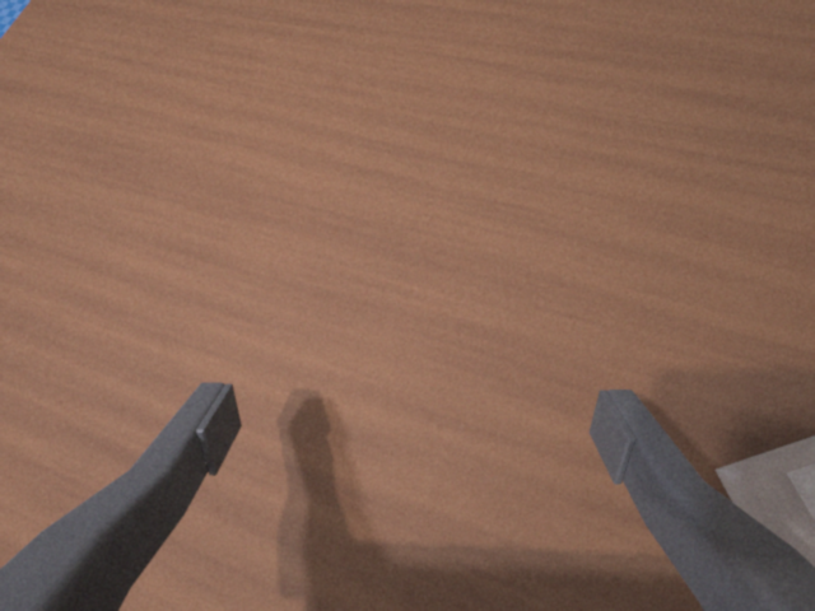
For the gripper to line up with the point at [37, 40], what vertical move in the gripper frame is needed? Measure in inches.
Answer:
3.8 in up
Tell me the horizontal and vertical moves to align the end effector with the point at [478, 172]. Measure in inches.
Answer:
0.9 in right and 1.8 in up
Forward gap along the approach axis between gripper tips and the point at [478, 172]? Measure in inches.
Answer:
3.2 in
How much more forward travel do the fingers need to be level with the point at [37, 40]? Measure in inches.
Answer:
6.6 in
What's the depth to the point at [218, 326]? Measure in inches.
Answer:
6.2 in
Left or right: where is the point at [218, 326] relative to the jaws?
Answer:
left
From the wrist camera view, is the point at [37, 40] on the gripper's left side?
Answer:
yes
